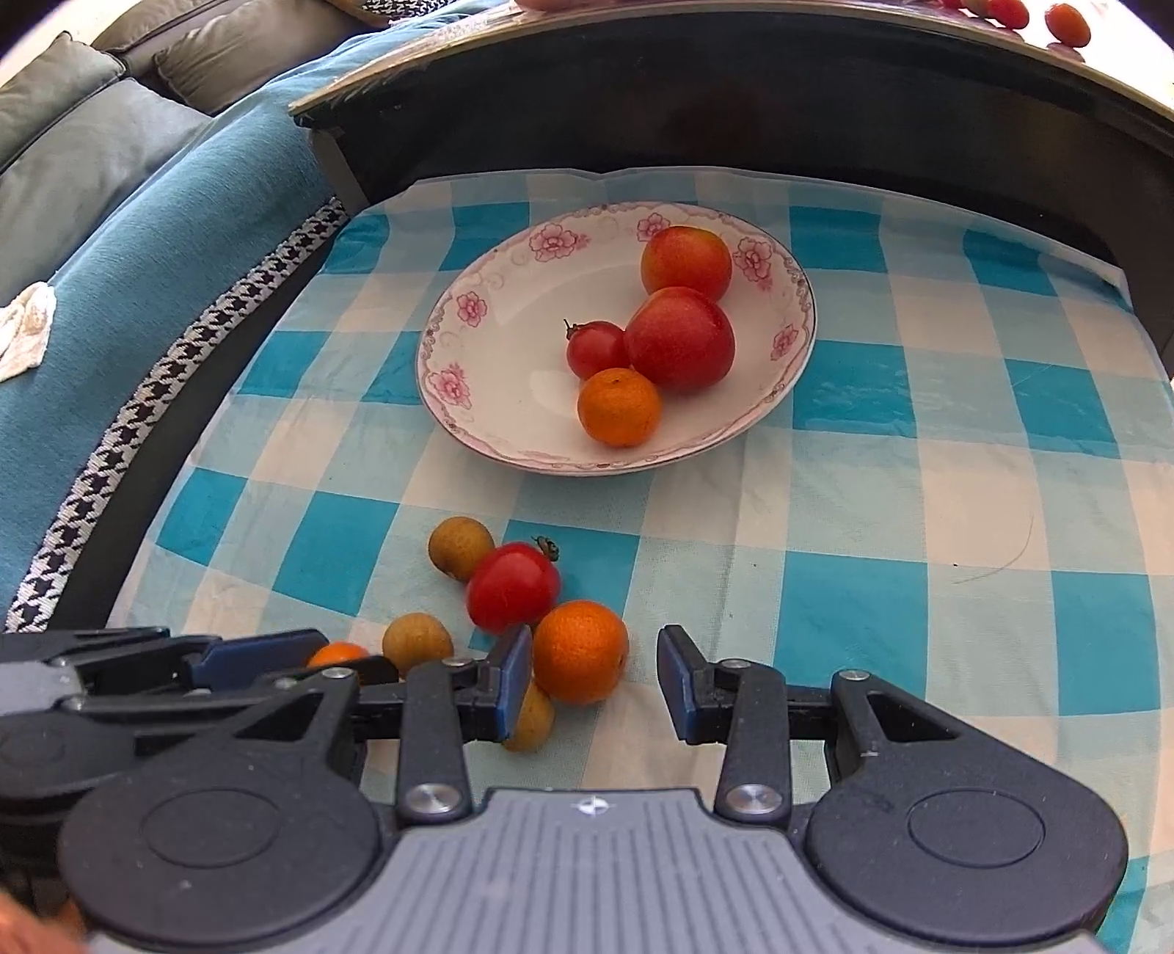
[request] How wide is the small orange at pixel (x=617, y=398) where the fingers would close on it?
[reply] 3.4cm
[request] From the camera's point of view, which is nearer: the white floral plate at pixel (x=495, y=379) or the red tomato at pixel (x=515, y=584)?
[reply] the red tomato
